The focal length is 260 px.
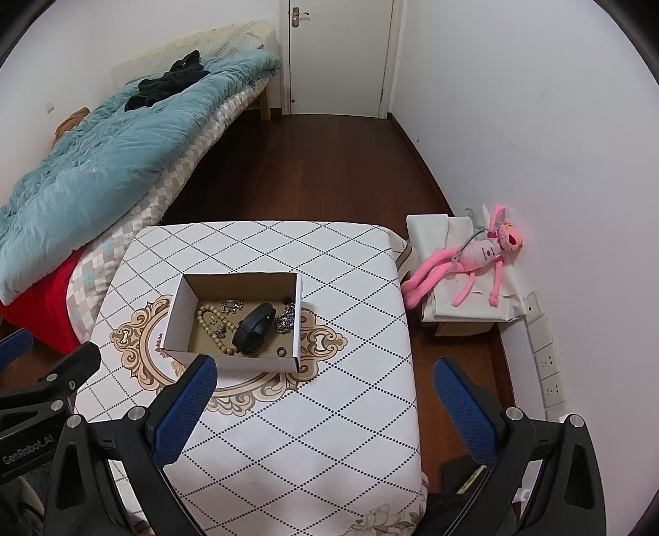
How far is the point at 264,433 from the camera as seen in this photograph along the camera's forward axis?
0.277 meters

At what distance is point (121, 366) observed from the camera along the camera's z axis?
0.301 meters

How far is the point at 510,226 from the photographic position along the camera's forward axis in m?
0.661

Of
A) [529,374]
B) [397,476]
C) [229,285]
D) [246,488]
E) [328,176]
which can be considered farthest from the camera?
[328,176]

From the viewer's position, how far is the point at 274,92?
1.832m

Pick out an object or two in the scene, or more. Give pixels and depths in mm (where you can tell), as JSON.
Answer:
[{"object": "patterned table", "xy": [326, 418], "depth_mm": 296}, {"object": "wooden bead string", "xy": [211, 319]}, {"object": "pink plush toy", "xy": [474, 258], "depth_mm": 745}, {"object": "open cardboard box", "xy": [229, 359], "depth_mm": 280}, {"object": "small ring", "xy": [280, 352]}, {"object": "white door", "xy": [339, 55]}]

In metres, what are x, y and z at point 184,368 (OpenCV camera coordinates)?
(-0.214, 0.145, 0.321)

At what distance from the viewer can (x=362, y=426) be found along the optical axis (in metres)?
0.291

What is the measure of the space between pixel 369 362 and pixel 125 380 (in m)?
0.389

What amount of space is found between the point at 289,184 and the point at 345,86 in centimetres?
125.2

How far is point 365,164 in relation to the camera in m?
1.515

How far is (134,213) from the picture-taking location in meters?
0.513

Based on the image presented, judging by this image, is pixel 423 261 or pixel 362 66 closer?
pixel 423 261

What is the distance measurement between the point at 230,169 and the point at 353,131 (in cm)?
99.3

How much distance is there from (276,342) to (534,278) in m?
0.741

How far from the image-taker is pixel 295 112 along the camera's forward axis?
2017mm

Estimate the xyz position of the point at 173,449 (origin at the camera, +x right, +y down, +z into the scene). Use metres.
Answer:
(-0.052, 0.059, 0.058)

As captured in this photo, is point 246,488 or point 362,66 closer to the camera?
point 246,488
